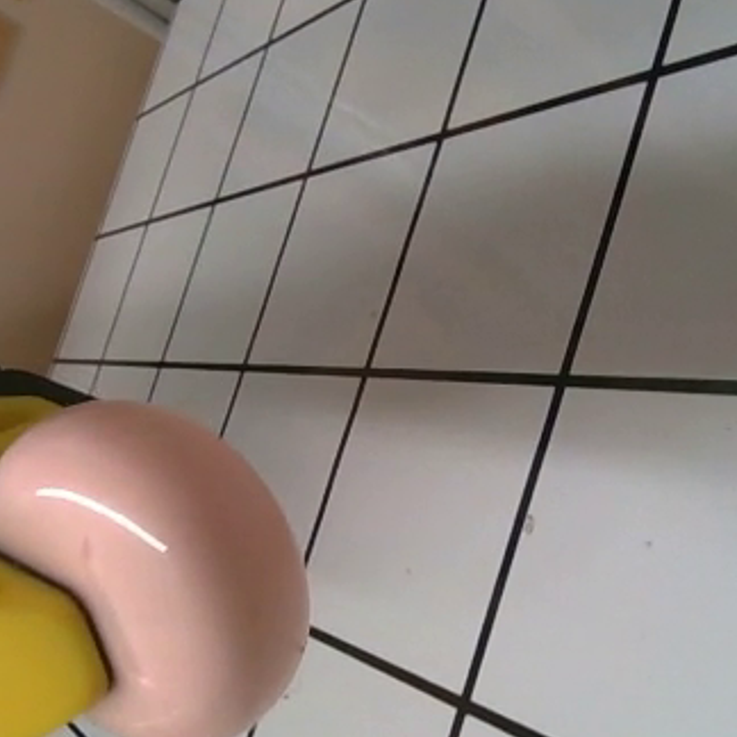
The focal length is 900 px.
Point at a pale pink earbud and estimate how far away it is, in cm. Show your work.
Position in the image: (119, 499)
Opposite edges: (64, 410), (251, 723)
Size in pixels = sqrt((251 - 64)^2 + (723 - 410)^2) = 365 px
True size ≈ 4.6 cm
Distance from the camera = focal length * true size / size in pixels = 900 * 4.6 / 365 = 11.3 cm
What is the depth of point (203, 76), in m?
0.601
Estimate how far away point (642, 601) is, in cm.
22.5
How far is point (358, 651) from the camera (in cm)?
30.6
